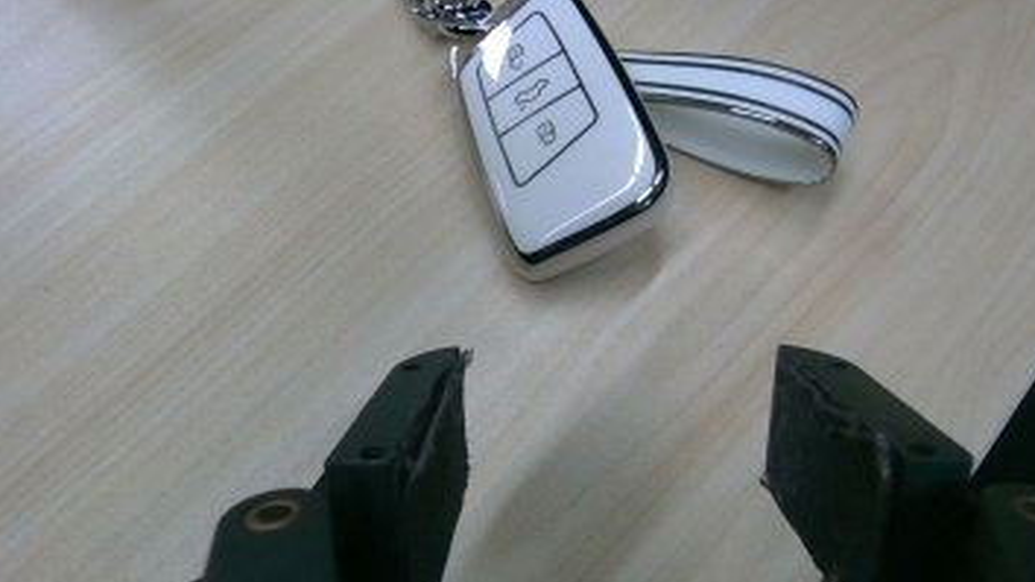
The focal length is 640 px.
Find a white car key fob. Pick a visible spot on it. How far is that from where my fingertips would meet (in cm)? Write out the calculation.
Where the fingertips would meet: at (624, 390), depth ≈ 11.4 cm
White car key fob: at (568, 144), depth ≈ 13.6 cm
Forward = object depth − fingertip depth = 13.6 − 11.4 = 2.2 cm
Right of the fingertips ≈ -1.0 cm
Down from the fingertips ≈ -5.1 cm
Straight-line distance = √(forward² + right² + down²) = √(2.2² + (-1.0)² + (-5.1)²) = 5.6 cm
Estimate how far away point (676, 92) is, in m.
0.15
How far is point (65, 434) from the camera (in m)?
0.13
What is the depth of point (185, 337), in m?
0.14
